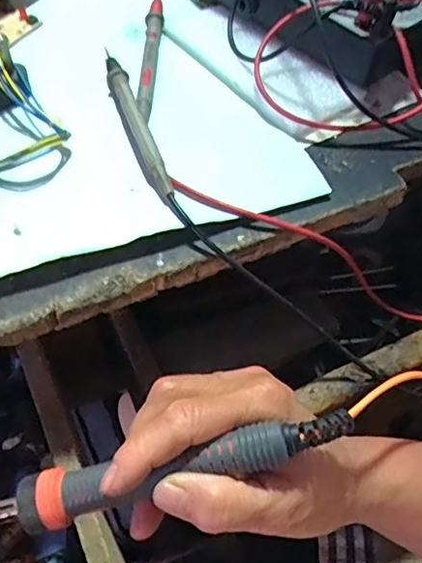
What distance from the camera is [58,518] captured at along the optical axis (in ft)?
0.783

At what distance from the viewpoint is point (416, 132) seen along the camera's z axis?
352 mm

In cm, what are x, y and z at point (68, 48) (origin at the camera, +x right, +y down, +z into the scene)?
(-9.7, -15.7, 37.7)

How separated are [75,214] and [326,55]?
0.191 metres

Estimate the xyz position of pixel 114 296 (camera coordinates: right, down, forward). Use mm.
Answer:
(-49, 8, 282)

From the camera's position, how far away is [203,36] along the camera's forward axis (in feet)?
1.254

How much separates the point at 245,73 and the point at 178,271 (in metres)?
0.146

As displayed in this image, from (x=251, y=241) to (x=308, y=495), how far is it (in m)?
0.132

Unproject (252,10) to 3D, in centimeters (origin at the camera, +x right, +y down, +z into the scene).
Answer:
(2.7, -18.2, 37.5)

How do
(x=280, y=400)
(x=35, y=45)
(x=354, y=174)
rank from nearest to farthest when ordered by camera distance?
(x=280, y=400), (x=354, y=174), (x=35, y=45)

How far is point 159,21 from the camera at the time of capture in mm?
381

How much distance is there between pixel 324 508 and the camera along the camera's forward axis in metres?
0.255

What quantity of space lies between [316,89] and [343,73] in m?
0.022

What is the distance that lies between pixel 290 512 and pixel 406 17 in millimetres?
300

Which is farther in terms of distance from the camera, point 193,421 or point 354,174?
point 354,174

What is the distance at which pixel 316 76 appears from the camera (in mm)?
362

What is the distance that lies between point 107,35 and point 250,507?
1.042 ft

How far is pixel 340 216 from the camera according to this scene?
0.321 meters

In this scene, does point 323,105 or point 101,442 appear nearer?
point 101,442

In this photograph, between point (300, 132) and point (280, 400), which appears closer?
point (280, 400)

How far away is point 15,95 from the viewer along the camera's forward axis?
0.329 meters

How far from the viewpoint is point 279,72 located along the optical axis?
0.365m

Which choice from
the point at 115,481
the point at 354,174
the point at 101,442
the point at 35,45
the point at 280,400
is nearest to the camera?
the point at 115,481
